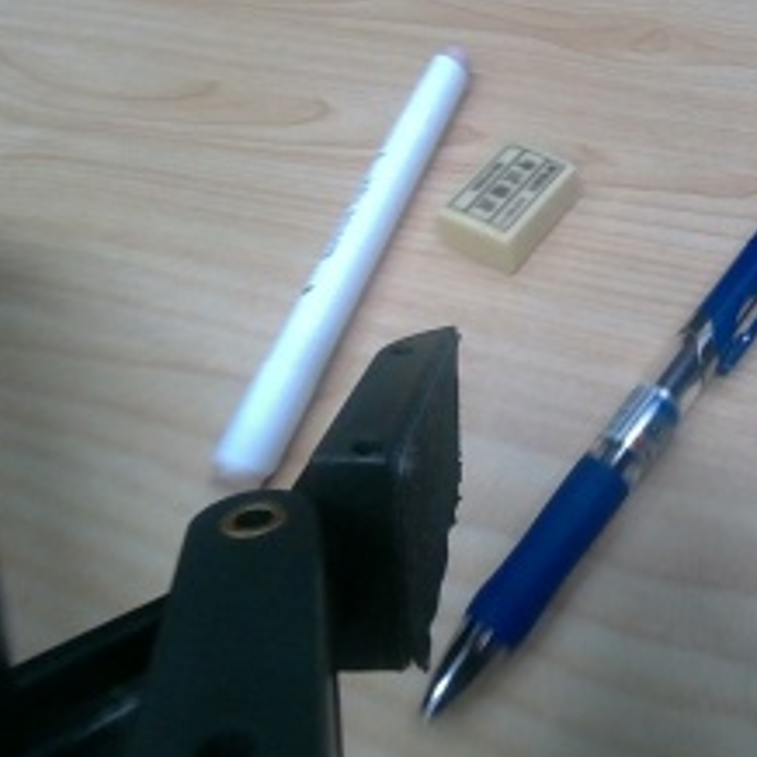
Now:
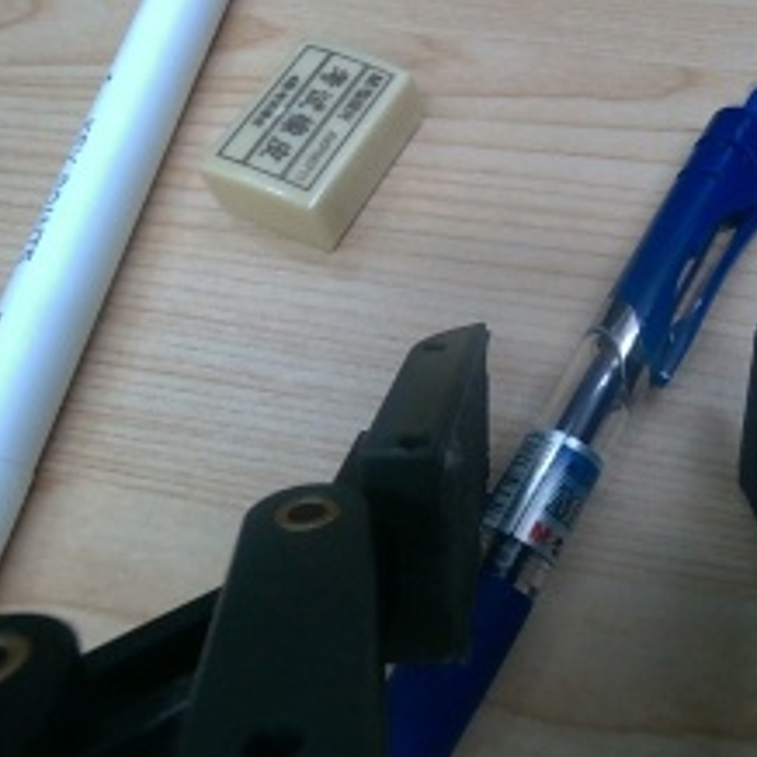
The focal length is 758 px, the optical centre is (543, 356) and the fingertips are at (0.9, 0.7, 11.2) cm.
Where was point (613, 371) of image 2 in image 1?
[692, 357]
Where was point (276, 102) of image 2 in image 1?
[486, 177]
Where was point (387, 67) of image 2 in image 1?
[560, 161]
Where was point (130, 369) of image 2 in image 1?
[375, 334]
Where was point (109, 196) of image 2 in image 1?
[377, 225]
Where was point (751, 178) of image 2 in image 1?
out of view
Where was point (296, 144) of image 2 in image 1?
[499, 202]
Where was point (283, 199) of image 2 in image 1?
[488, 236]
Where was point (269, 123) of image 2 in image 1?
[482, 189]
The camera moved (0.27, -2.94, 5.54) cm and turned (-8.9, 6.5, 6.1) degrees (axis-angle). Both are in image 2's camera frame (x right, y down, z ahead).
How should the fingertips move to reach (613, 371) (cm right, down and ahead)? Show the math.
Match in image 1: (692, 357)
Lens distortion: small
Corrected for the turn = (692, 357) rotated by (8.9, -6.5, -6.1) degrees = (599, 228)
Parallax in y = 228 − 371 = -143 px
Pixels from centre = 228 − 356 = -128 px
Depth = (focal length × move down − pixels from centre × move ahead) ÷ parallax = (758 × (-2.94) − (-128) × 5.54) ÷ (-143) = (-2228.52 − (-709.12)) ÷ (-143) = -1519.4 ÷ (-143) = 10.6 cm
Right of the camera = (x − centre x) × depth ÷ focal length = (613 − 543) × 10.6 ÷ 758 = 1.0 cm
Down from the camera = (y − centre y) × depth ÷ focal length = (371 − 356) × 10.6 ÷ 758 = 0.2 cm
Offset = (right, down, depth) − fingertips = (1.0, 0.2, 10.6) − (0.9, 0.7, 11.2) = (0.1, -0.5, -0.6) cm
Between the fingers? yes
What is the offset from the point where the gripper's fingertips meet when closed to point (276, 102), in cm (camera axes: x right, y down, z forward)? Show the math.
Match in image 1: (486, 177)
Lens distortion: small
Corrected for the turn = (486, 177) rotated by (8.9, -6.5, -6.1) degrees = (367, 55)
Parallax in x = 367 − 276 = 91 px
Pixels from centre = 367 − 543 = -176 px
Depth = (focal length × move right − pixels from centre × move ahead) ÷ parallax = (758 × 0.27 − (-176) × 5.54) ÷ 91 = (204.66 − (-975.04)) ÷ 91 = 1179.7 ÷ 91 = 13.0 cm
Right of the camera = (x − centre x) × depth ÷ focal length = (276 − 543) × 13.0 ÷ 758 = -4.6 cm
Down from the camera = (y − centre y) × depth ÷ focal length = (102 − 356) × 13.0 ÷ 758 = -4.4 cm
Offset = (right, down, depth) − fingertips = (-4.6, -4.4, 13.0) − (0.9, 0.7, 11.2) = (-5.5, -5.1, 1.8) cm
Between the fingers? no
